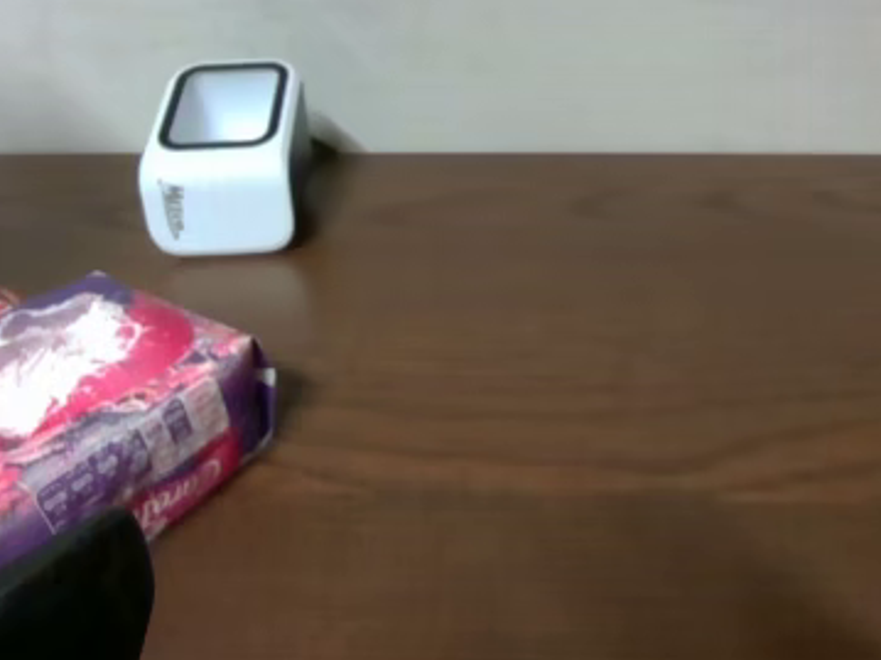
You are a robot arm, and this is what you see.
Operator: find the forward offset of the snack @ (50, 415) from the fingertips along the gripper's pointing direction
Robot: About 6.3 inches.
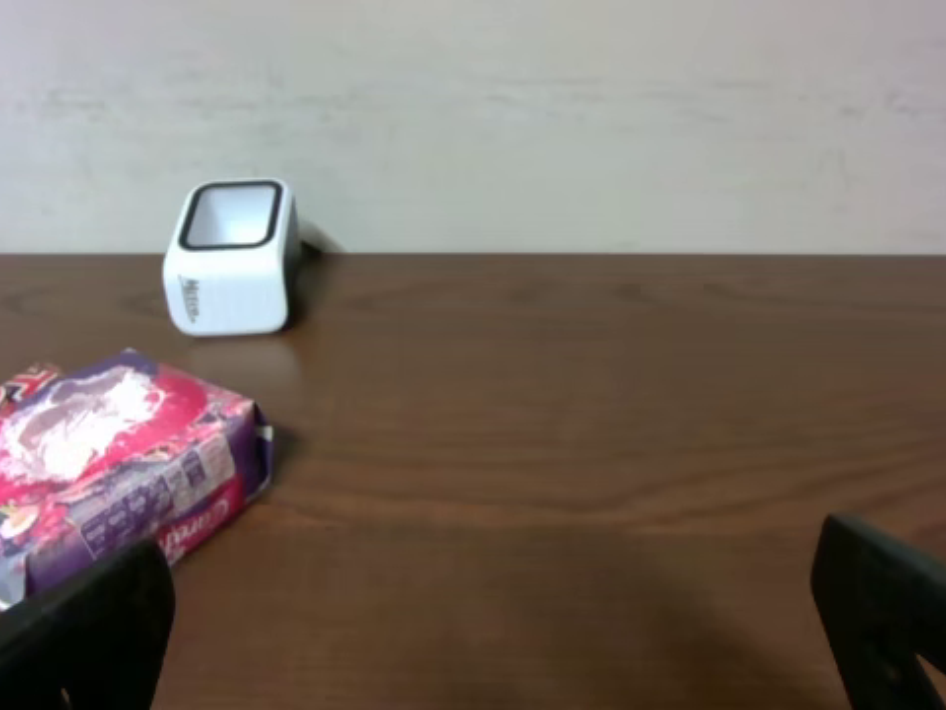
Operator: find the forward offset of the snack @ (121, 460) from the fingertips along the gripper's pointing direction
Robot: About 6.4 inches.
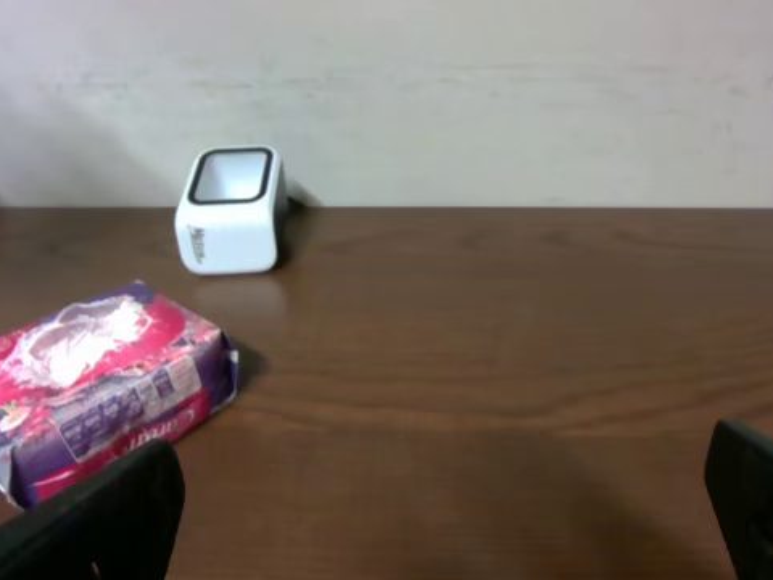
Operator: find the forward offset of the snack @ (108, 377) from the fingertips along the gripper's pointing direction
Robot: About 6.3 inches.
